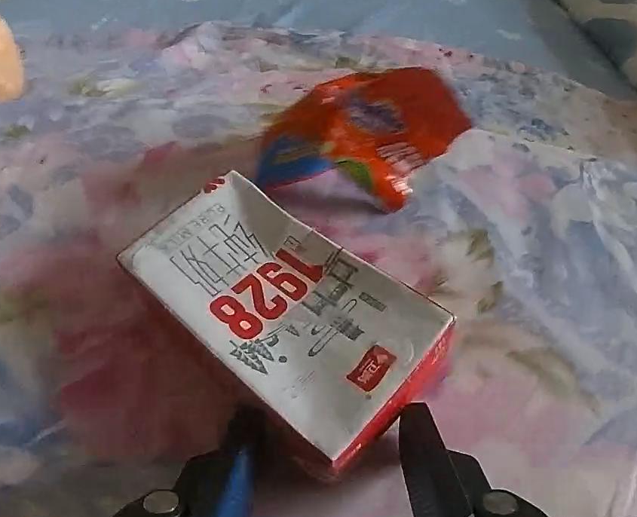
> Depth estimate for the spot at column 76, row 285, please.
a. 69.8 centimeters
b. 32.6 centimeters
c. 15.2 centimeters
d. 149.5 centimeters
c
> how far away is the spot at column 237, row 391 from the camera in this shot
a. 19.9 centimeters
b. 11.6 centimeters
b
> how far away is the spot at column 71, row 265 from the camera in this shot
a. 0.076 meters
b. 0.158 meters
b
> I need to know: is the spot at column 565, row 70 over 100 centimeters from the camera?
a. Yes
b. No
b
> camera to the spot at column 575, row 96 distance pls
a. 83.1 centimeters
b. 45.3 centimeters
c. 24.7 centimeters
b
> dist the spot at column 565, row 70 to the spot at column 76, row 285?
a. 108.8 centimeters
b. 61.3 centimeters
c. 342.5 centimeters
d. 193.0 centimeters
b
